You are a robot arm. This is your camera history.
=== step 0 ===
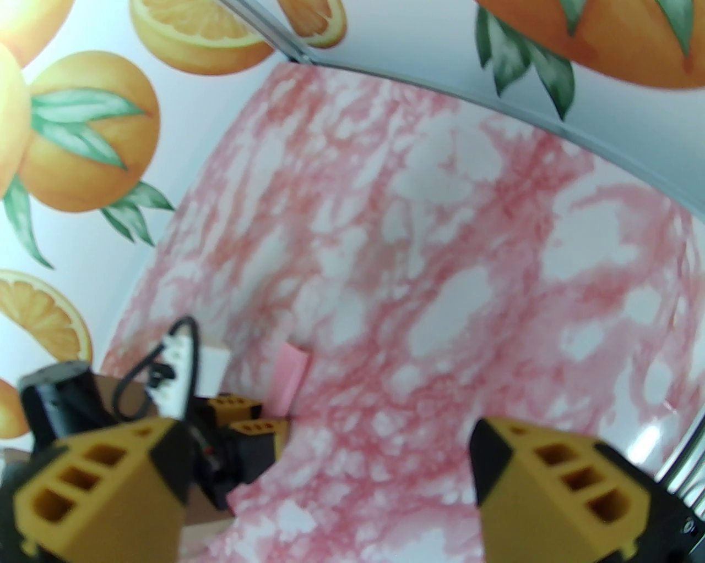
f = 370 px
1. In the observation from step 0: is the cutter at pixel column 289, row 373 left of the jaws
yes
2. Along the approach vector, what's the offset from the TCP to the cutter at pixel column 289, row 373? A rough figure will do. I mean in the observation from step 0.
19 cm
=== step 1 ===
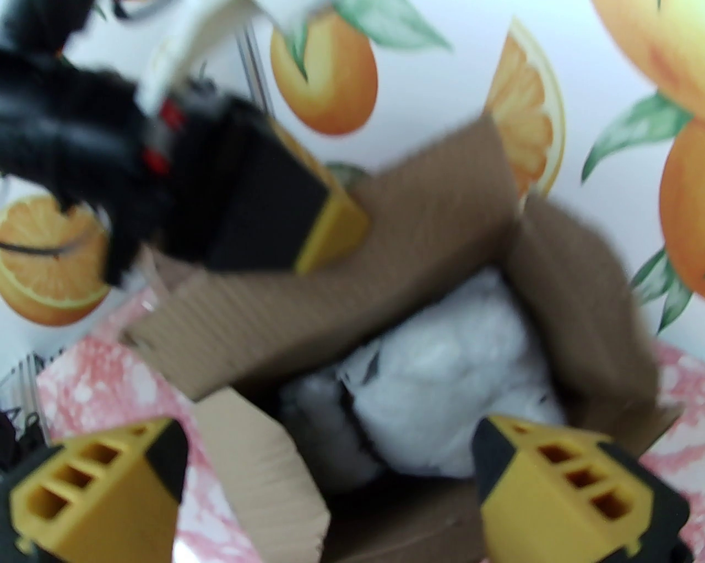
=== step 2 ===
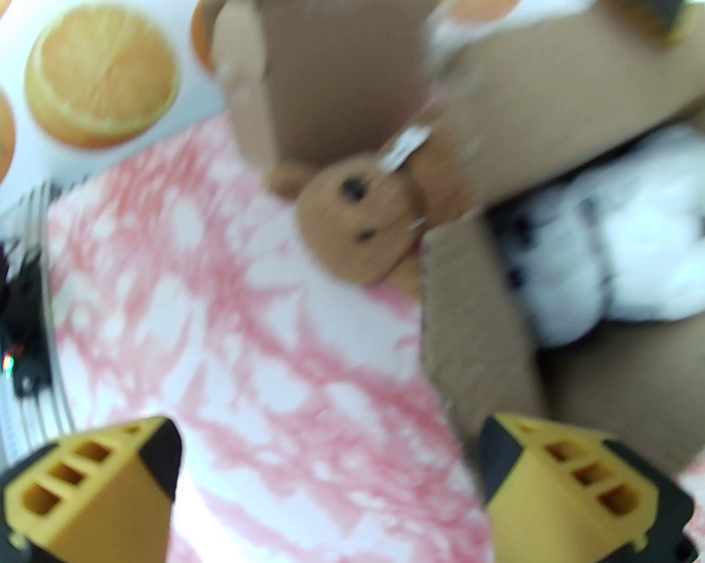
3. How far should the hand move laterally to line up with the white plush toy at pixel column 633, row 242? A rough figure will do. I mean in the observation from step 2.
17 cm right
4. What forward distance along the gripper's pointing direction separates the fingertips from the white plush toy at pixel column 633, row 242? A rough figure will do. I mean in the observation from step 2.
8 cm
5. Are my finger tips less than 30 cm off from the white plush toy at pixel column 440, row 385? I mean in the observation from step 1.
yes
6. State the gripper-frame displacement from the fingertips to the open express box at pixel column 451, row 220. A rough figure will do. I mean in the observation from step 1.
6 cm right / 2 cm up / 11 cm forward
